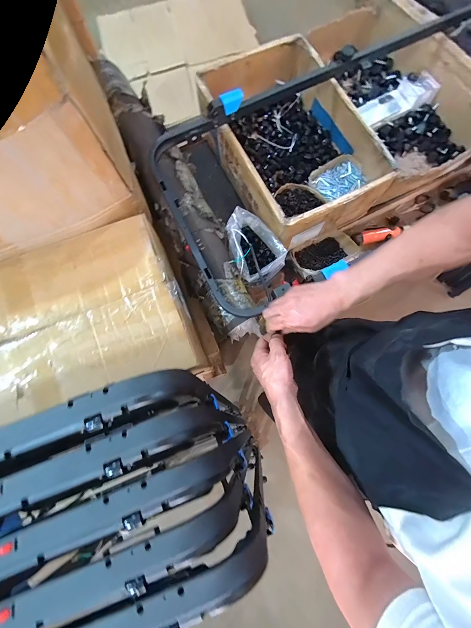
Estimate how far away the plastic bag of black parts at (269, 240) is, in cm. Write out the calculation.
Endpoints: (228, 219), (278, 272)
Actual span ≈ 19.4 cm
Span in the image = √((278 − 228)² + (272 − 219)²) = 73 px
Focal length ≈ 260 px
Distance = focal length × actual span ÷ span in the image = 260 × 19.4 ÷ 73 = 69.1 cm
